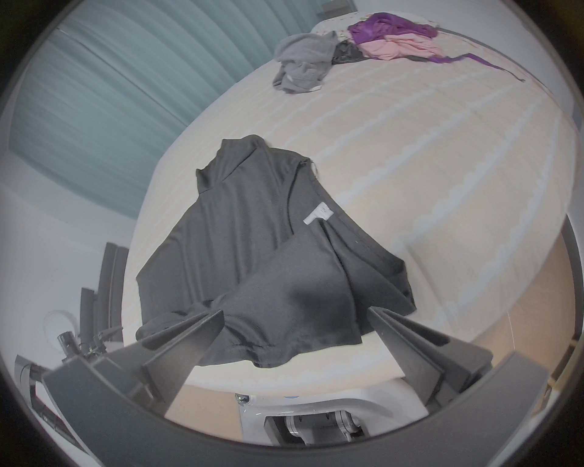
What's the spatial distance between the point at (344, 132) and the point at (365, 164)?
[A] 2.2 cm
[B] 7.3 cm
[C] 13.3 cm
[D] 4.0 cm
B
Depth to the point at (188, 254), please.
[A] 27.3 cm
[B] 14.6 cm
A
Next, the distance between the point at (283, 176) and the point at (346, 326).
[A] 28.8 cm
[B] 61.5 cm
[C] 42.1 cm
[D] 19.7 cm
D
Find the depth of the point at (283, 176).
[A] 21.6 cm
[B] 13.2 cm
[C] 35.3 cm
[D] 8.1 cm
A
How far away from the viewer does the point at (344, 132) sit?
[A] 20.5 cm
[B] 37.9 cm
A
Estimate depth: the point at (365, 164).
[A] 17.4 cm
[B] 35.7 cm
[C] 73.2 cm
A
I want to know how far the point at (346, 326) is from the camera.
[A] 6.3 cm
[B] 12.3 cm
[C] 3.2 cm
B
